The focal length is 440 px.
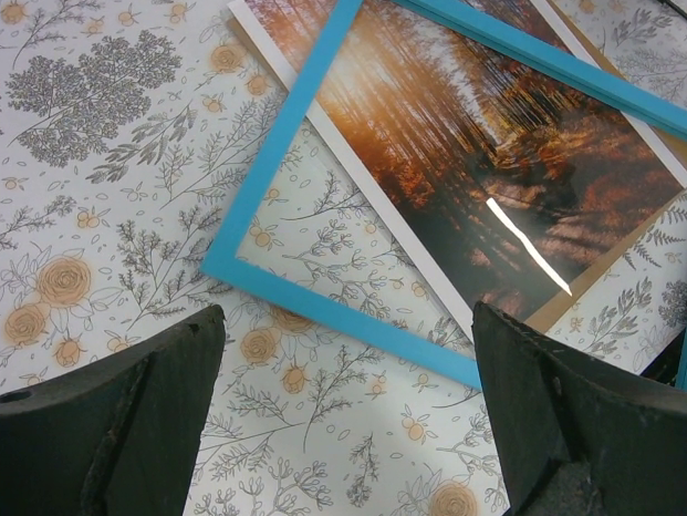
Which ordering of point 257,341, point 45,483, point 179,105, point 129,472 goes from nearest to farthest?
1. point 45,483
2. point 129,472
3. point 257,341
4. point 179,105

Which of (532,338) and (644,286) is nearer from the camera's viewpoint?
(532,338)

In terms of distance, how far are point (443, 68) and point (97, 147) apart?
32.4cm

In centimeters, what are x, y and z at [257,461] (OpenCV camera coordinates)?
(-6.6, 15.5, 32.9)

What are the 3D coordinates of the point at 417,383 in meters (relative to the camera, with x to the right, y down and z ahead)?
(0.061, 0.104, 0.357)

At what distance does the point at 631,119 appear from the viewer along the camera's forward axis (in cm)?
43.7

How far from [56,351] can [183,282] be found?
0.341 feet

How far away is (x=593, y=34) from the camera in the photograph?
0.464 m

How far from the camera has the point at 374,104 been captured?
0.404 meters

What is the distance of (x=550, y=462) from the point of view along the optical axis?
0.090 m

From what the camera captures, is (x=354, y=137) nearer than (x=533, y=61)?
Yes

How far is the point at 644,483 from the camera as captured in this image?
63 mm

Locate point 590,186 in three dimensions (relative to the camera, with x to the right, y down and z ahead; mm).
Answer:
(240, -70, 414)

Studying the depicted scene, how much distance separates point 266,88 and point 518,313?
12.01 inches

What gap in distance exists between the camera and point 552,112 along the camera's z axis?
0.428 meters

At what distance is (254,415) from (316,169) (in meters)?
0.212

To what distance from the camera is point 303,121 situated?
1.302 ft

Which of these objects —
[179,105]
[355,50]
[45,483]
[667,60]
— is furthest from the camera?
[667,60]

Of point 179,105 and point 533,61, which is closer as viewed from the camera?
point 179,105

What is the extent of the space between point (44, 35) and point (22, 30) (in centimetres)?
1.8

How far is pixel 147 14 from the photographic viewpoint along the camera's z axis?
0.403 m

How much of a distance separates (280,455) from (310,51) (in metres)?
0.355

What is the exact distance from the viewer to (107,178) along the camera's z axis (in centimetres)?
36.4
